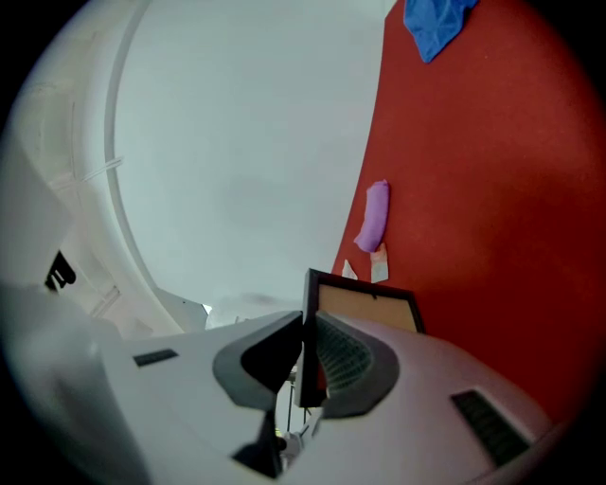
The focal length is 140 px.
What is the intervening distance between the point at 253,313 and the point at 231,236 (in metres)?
0.37

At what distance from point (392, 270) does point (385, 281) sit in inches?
1.07

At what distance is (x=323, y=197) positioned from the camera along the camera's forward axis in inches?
19.14

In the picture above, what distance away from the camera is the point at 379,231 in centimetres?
26.1

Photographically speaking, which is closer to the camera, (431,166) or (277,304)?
(431,166)

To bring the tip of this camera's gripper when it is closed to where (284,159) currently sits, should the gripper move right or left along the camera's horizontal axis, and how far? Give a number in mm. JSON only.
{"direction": "left", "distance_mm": 63}

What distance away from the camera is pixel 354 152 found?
0.40 m

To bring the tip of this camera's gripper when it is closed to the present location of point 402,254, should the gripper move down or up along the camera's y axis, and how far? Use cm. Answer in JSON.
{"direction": "up", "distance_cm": 3.3}

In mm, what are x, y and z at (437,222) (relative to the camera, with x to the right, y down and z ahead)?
(164, -24, 139)

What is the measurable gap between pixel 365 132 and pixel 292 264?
587 millimetres

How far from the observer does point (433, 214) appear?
0.15 meters

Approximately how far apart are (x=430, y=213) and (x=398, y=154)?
0.15 m

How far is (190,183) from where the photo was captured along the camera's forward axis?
47.3 centimetres

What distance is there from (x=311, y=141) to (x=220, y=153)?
324 millimetres

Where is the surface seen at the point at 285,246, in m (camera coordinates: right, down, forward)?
(-0.086, 0.021, 0.601)

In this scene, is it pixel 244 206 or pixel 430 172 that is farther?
pixel 244 206

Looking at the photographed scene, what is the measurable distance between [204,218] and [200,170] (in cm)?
20.2

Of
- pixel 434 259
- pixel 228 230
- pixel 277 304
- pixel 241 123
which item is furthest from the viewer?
pixel 277 304

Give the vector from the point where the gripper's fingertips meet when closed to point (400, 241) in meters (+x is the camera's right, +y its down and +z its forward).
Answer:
(0.164, -0.054, 0.107)

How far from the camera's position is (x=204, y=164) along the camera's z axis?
437mm

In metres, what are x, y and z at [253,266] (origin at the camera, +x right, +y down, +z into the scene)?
(-0.255, 0.121, 0.666)

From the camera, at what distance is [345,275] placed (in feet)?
1.42

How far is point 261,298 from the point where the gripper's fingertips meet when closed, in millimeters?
769

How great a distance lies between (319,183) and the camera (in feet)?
1.52

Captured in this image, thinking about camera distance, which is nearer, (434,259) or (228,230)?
(434,259)

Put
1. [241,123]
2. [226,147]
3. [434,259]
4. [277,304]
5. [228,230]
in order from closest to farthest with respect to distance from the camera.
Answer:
1. [434,259]
2. [241,123]
3. [226,147]
4. [228,230]
5. [277,304]

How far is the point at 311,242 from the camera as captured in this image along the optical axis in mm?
583
